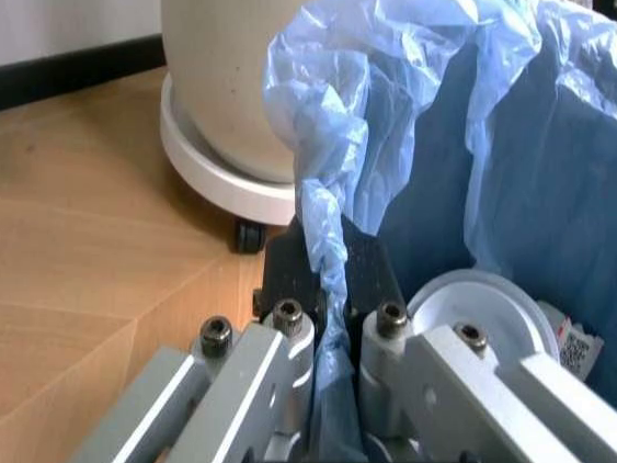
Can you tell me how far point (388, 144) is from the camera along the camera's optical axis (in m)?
0.131

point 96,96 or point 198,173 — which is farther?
point 96,96

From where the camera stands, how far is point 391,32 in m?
0.116

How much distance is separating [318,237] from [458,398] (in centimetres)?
4.9

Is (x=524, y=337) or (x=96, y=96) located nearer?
(x=524, y=337)

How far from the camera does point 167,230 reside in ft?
1.944

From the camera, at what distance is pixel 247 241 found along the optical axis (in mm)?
592

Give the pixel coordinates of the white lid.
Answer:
(479, 314)

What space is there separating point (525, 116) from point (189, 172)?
49.1 cm

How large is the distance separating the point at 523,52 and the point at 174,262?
525 millimetres

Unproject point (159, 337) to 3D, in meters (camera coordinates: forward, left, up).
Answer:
(0.487, 0.209, -0.111)

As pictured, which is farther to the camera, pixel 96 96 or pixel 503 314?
pixel 96 96

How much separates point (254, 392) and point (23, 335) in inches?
20.31

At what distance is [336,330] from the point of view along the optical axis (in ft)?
0.329

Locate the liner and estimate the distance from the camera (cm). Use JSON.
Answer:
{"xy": [327, 225], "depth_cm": 10.3}

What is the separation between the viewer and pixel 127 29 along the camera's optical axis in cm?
75.2

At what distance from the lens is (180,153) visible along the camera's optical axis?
1.857 feet

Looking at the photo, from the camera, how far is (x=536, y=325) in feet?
0.677

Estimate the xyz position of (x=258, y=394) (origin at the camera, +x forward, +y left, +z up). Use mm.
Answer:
(73, 10, -25)
